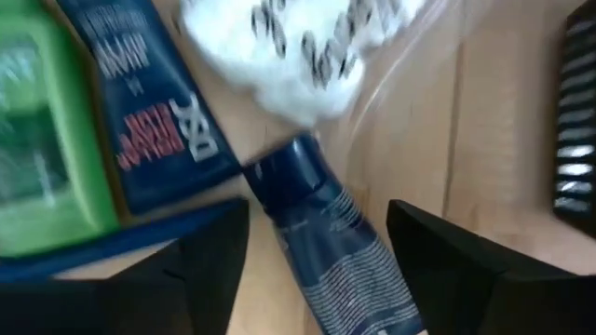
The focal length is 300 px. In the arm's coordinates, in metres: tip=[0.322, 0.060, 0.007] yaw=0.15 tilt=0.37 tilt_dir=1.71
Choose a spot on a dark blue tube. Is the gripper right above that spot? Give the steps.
Dark blue tube: at (331, 232)
Spot straight below the gripper: (326, 217)
Error right in the image ≈ 0.001 m
Error up in the image ≈ -0.003 m
Image right, in the arm's axes = (cos(yaw), sin(yaw)) = (cos(0.15), sin(0.15)) = (0.989, 0.149)
Image up, in the arm's axes = (-sin(yaw), cos(yaw)) = (-0.149, 0.989)
Move = error right × image right + error up × image up = 0.001 × (0.989, 0.149) + (-0.003) × (-0.149, 0.989) = (0.001, -0.003) m
New position = tip + move = (0.322, 0.060) + (0.001, -0.003) = (0.323, 0.057) m
Distance to move = √(0.001² + (-0.003)²) = 0.003 m
Lined up (within 0.02 m)? 0.003 < 0.02, so yes
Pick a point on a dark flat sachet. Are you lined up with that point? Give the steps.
Dark flat sachet: at (153, 102)
Spot straight below the gripper: (326, 217)
Error right in the image ≈ -0.061 m
Error up in the image ≈ 0.040 m
Image right, in the arm's axes = (cos(yaw), sin(yaw)) = (cos(0.15), sin(0.15)) = (0.989, 0.149)
Image up, in the arm's axes = (-sin(yaw), cos(yaw)) = (-0.149, 0.989)
Move = error right × image right + error up × image up = -0.061 × (0.989, 0.149) + 0.040 × (-0.149, 0.989) = (-0.066, 0.030) m
New position = tip + move = (0.322, 0.060) + (-0.066, 0.030) = (0.256, 0.090) m
Distance to move = √((-0.066)² + 0.030²) = 0.072 m
Lined up (within 0.02 m)? 0.072 ≥ 0.02, so no
